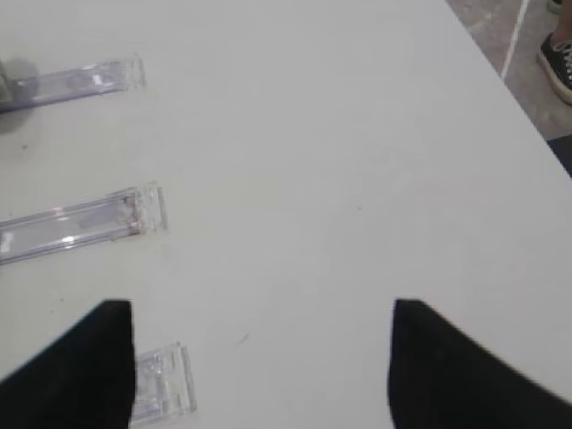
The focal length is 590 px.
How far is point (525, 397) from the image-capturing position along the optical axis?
83 mm

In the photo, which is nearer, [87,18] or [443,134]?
[443,134]

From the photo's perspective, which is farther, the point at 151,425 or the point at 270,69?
the point at 270,69

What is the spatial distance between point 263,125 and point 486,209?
16.2 cm

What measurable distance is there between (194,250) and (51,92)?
0.621ft

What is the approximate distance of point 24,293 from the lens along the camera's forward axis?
1.111 ft

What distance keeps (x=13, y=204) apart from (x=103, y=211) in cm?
6.0

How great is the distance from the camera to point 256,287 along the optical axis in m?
0.342

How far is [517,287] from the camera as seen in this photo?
344mm

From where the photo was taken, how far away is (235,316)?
33.0 cm

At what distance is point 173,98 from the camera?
0.443 metres

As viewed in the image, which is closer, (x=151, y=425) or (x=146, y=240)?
(x=151, y=425)

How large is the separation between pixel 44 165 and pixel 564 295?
0.337 meters

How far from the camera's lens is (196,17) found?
0.502m

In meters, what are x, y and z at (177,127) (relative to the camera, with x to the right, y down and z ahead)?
(-0.078, -0.063, 0.424)

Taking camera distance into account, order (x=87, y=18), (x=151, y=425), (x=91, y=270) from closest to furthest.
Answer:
(x=151, y=425)
(x=91, y=270)
(x=87, y=18)

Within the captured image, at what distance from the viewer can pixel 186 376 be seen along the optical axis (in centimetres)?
31.0

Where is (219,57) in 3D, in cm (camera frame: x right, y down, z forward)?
(-5.4, -12.6, 47.1)

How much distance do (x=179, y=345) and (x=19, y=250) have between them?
0.121 meters

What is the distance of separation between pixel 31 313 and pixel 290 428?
159 mm

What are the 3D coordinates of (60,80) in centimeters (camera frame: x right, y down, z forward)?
(-17.4, -10.4, 45.3)

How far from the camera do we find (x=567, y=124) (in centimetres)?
140.7

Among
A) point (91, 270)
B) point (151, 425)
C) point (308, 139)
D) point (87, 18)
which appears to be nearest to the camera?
point (151, 425)
